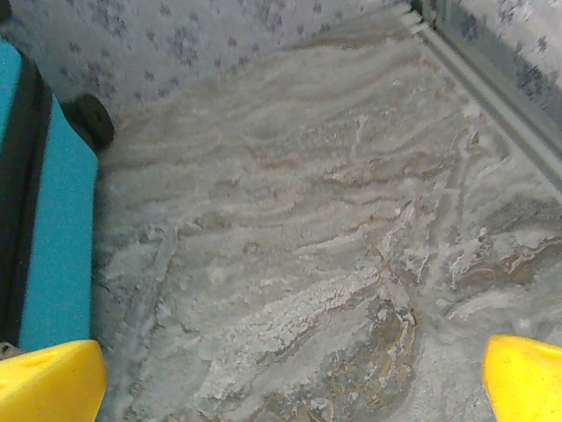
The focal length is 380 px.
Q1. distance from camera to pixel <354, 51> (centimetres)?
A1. 43.8

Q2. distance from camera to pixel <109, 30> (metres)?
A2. 0.445

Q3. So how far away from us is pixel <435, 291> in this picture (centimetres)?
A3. 26.3

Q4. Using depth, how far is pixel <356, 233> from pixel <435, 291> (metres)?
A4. 0.074

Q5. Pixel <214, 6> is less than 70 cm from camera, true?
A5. yes

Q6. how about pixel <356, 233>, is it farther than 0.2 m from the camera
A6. yes

